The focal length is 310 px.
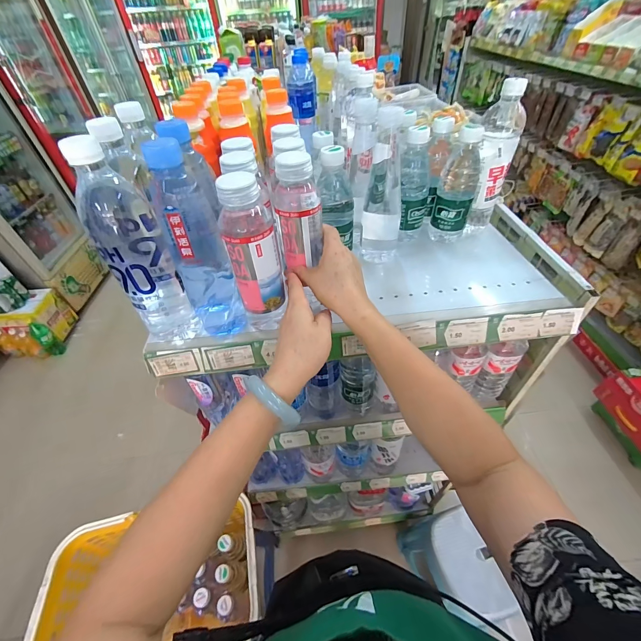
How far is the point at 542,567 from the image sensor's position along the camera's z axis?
0.23m

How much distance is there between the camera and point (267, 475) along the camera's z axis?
0.87 meters

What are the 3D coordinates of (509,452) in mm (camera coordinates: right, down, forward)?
(194, 135, 318)

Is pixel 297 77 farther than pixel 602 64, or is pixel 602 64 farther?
pixel 602 64

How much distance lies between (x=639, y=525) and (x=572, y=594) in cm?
177.6

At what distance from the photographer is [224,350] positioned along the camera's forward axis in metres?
0.41

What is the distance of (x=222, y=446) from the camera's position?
27.3cm

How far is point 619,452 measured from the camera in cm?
143.8

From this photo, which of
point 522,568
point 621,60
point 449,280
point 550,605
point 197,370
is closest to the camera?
point 550,605

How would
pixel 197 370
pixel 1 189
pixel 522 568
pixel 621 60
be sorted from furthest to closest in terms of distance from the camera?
pixel 1 189, pixel 621 60, pixel 197 370, pixel 522 568

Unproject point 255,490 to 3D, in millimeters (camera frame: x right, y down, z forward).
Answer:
(-184, 483, 883)

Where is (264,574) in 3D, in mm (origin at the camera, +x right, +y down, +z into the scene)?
(-196, 886, 1081)

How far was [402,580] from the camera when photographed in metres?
0.42

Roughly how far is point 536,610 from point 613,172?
6.741 ft

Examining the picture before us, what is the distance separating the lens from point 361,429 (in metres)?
0.62

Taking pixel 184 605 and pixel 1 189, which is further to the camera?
pixel 1 189

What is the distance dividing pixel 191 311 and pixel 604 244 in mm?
2045

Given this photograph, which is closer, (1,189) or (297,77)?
(297,77)

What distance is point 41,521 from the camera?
1.42 m

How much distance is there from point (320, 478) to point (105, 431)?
1.56 metres

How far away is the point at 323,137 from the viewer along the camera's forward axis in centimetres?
46.6

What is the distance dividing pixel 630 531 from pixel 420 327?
1.81 meters

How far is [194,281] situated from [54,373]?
7.258 feet
